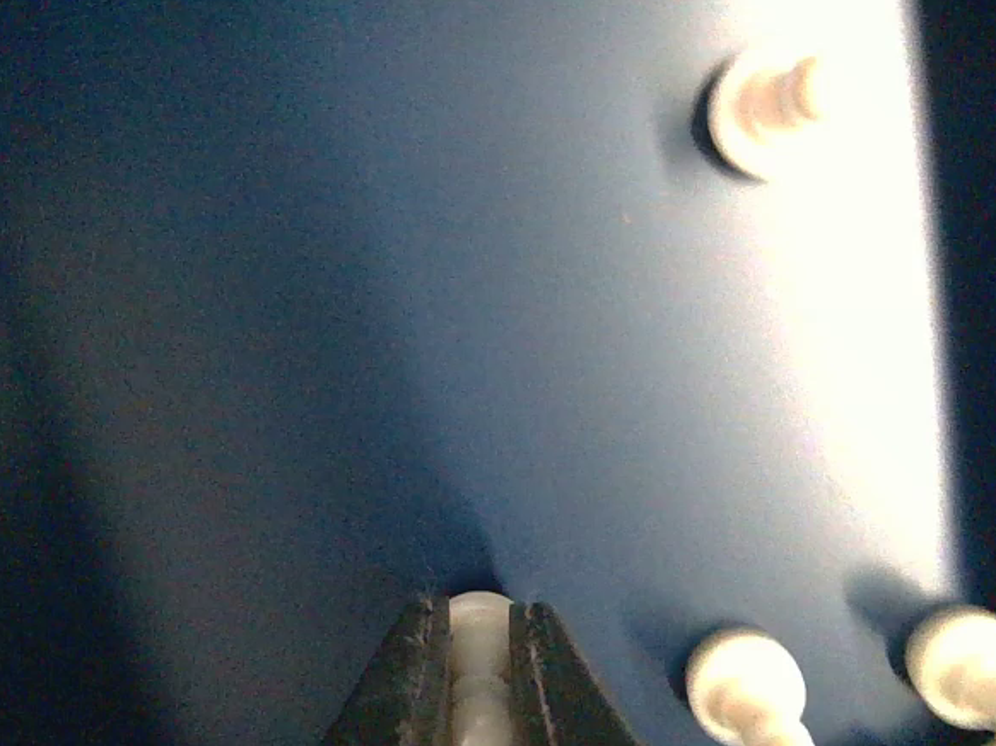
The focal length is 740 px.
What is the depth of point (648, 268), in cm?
9.7
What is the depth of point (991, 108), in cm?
9.1
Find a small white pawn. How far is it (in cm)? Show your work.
Pixel: (745, 676)
Edges: (705, 728), (805, 701)
Apparent span = sqrt((805 - 705)^2 + (728 - 701)^2) = 104 px
Real span: about 1.4 cm
Depth = focal length * real span / apparent span = 740 * 1.4 / 104 = 10.0 cm
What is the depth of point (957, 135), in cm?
9.2
